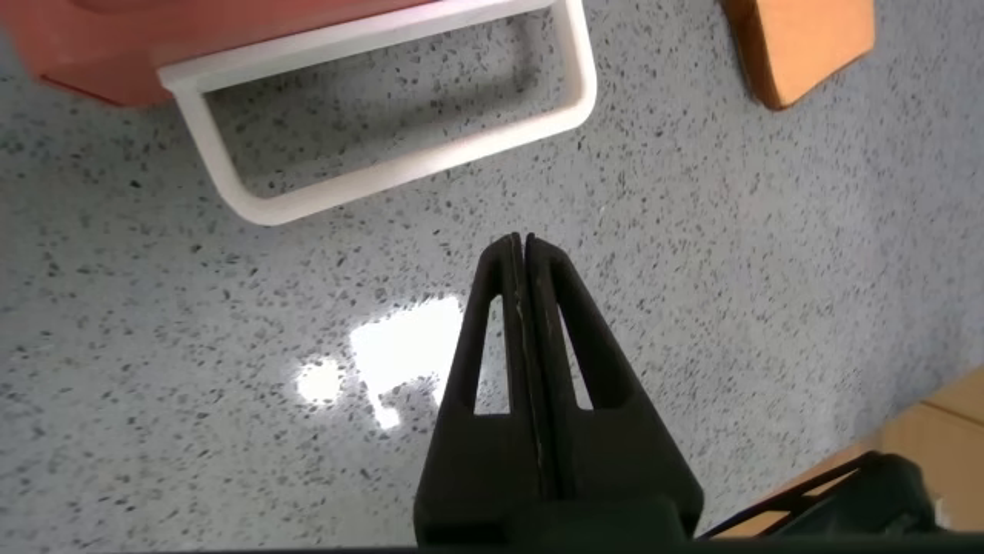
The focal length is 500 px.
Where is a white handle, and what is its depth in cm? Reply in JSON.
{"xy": [220, 70], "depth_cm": 14.4}
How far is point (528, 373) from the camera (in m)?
0.083
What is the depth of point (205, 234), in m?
0.200
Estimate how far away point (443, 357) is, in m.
0.248
